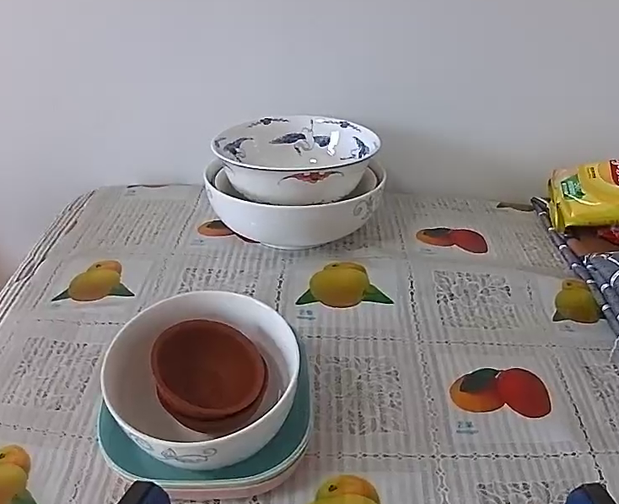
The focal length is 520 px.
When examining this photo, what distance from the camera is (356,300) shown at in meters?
0.476

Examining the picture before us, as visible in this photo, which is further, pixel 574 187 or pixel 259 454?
pixel 574 187

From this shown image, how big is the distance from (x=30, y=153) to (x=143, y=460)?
22.11 inches

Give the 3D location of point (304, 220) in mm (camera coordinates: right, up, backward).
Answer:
(-5, 30, -497)

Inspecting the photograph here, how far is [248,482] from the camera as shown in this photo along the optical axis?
0.274 meters

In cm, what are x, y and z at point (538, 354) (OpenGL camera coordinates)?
(20.1, -8.6, -41.9)

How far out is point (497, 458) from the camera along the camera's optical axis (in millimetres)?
326

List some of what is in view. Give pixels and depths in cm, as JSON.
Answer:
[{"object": "larger white bowl", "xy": [296, 219], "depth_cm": 49.4}, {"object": "blue-patterned bowl", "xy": [296, 150], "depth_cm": 63.4}, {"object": "fruit-print tablecloth", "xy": [376, 399], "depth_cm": 37.4}]

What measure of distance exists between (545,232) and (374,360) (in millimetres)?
340

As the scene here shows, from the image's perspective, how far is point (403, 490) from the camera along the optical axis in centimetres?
30.6

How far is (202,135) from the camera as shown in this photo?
2.182ft

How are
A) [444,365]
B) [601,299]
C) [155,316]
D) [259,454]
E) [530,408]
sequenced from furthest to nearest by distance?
[601,299] > [444,365] > [530,408] > [155,316] > [259,454]

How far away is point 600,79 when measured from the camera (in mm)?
615

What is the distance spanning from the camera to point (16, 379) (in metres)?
0.381

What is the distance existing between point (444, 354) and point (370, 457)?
0.126 metres

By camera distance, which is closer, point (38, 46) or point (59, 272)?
point (59, 272)

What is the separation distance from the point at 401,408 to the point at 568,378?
0.154 meters

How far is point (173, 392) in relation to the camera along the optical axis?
0.291m
